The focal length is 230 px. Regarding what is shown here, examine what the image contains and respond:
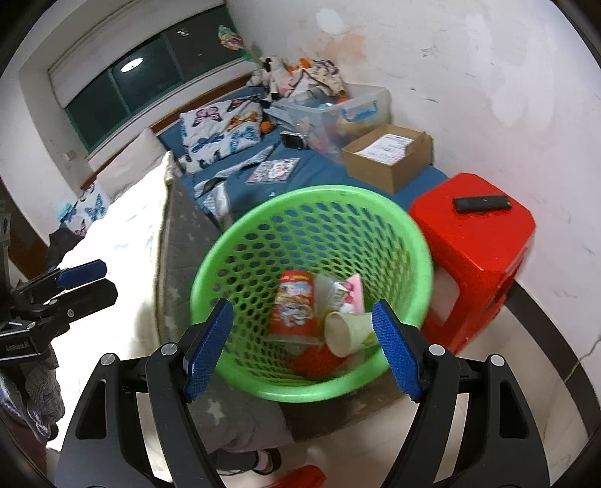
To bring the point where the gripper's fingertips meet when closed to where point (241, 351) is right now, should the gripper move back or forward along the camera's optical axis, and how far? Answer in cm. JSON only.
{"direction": "forward", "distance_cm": 12.3}

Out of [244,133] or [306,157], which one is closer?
[306,157]

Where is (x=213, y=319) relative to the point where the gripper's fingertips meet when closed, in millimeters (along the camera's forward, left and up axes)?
(-35, 41, 2)

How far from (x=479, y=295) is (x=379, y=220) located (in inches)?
11.79

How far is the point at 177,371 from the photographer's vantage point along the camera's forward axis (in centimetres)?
6.4

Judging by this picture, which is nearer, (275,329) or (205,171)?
(275,329)

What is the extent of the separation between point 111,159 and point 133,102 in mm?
733

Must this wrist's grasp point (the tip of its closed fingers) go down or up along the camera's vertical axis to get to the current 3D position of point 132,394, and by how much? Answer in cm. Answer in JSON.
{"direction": "down", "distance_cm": 2.2}

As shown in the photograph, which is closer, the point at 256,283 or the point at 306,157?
the point at 256,283

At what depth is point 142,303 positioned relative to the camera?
0.226 metres

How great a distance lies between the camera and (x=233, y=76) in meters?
1.799

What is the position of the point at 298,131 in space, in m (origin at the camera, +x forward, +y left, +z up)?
(1.017, 0.018, 0.525)

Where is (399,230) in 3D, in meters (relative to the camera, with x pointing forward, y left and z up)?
(0.245, -0.109, 0.013)

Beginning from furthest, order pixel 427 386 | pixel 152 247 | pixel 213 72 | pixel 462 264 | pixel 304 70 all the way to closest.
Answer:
pixel 213 72 → pixel 304 70 → pixel 462 264 → pixel 152 247 → pixel 427 386

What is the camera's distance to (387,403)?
0.302 meters

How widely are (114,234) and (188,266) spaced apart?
26.6 centimetres

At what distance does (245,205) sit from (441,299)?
0.739m

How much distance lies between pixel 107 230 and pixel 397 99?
3.397 ft

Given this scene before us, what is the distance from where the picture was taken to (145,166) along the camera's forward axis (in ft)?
4.265

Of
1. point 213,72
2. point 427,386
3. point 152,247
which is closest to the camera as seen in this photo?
point 427,386

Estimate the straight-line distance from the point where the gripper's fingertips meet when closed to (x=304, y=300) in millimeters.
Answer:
218

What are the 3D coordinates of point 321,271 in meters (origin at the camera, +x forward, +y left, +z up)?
(0.427, -0.035, -0.054)

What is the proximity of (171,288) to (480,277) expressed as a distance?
0.512m

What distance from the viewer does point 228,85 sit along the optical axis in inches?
60.81

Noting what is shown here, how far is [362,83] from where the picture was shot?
2.632 feet

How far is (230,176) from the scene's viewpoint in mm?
1084

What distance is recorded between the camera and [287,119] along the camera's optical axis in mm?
1187
